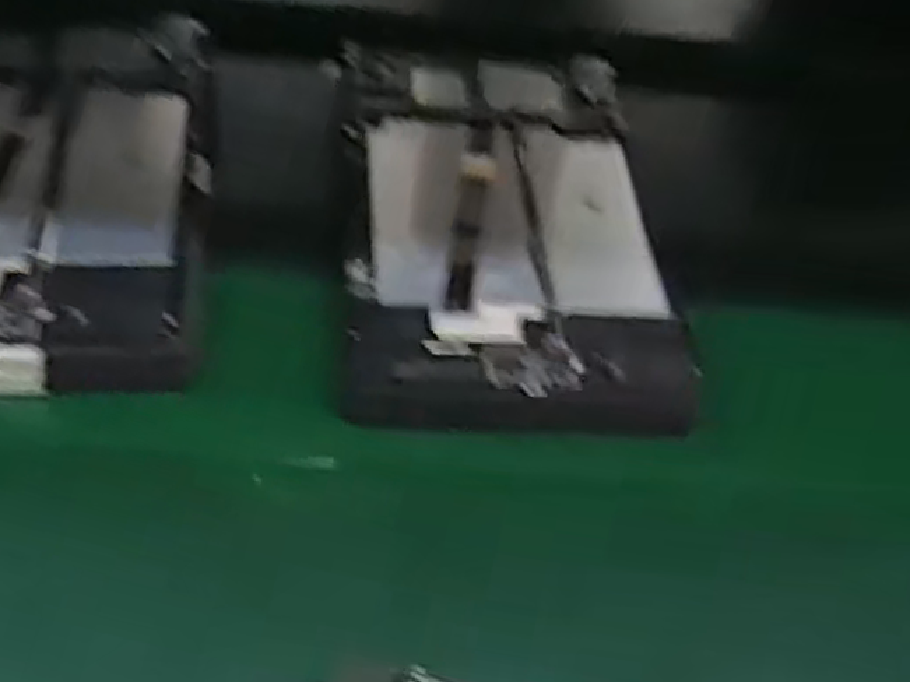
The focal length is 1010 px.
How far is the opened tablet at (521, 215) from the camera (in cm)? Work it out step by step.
Endpoints: (518, 64), (518, 431)
Real span ~ 17.3 cm
Span in the image = 431 - 64 = 367 px
Depth = focal length * real span / span in the image = 1010 * 17.3 / 367 = 47.6 cm
